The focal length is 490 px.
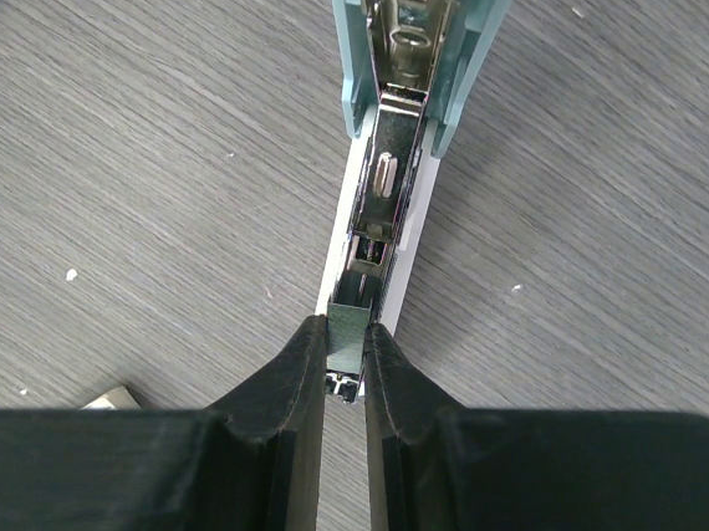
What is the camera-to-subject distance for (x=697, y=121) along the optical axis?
6.12 inches

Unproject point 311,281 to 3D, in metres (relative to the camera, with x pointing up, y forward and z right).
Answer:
(-0.006, 0.183, -0.016)

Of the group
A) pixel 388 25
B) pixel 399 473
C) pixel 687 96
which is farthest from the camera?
pixel 687 96

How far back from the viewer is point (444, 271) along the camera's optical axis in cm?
17.6

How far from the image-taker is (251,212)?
18.0 centimetres

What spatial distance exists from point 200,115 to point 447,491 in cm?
16.6

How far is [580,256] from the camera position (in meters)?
0.17

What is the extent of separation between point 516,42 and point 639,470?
15.5 centimetres

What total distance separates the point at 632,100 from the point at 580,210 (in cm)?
3.8

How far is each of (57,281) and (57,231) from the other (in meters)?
0.02

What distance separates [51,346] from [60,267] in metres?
0.04

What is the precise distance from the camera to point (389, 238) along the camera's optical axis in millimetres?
144

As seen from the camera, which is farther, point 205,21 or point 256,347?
point 256,347

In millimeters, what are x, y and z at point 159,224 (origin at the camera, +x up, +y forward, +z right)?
(16, 185, -74)

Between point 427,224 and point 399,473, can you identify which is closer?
point 399,473

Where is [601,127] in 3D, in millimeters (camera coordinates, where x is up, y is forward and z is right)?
(45, 159, 81)

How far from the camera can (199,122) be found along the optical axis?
0.17 m

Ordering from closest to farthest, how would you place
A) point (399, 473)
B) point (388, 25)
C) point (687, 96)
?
point (399, 473), point (388, 25), point (687, 96)

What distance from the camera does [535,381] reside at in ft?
0.59

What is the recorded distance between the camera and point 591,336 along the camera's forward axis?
175 mm

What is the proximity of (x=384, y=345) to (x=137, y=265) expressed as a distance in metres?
0.12

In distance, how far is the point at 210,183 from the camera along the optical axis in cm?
17.9

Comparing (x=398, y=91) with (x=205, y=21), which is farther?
(x=205, y=21)
